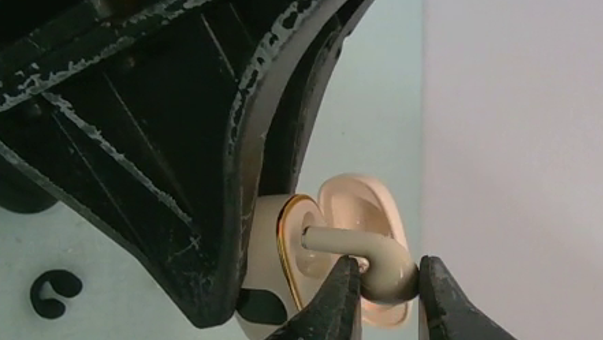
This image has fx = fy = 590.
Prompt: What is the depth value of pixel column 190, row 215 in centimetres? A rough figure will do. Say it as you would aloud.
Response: Fifteen centimetres

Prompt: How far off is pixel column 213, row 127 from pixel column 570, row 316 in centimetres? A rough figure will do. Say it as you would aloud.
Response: Sixty-six centimetres

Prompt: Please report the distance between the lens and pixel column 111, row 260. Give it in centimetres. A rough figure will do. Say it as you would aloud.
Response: Thirty-eight centimetres

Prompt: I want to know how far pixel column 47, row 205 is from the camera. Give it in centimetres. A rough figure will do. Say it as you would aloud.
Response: Thirty-three centimetres

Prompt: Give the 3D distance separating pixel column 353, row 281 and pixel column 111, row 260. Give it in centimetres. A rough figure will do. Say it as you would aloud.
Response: Twenty-nine centimetres

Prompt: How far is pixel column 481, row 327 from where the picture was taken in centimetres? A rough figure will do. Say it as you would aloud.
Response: Nine centimetres

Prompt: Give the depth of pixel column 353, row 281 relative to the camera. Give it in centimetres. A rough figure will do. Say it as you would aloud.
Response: Twelve centimetres

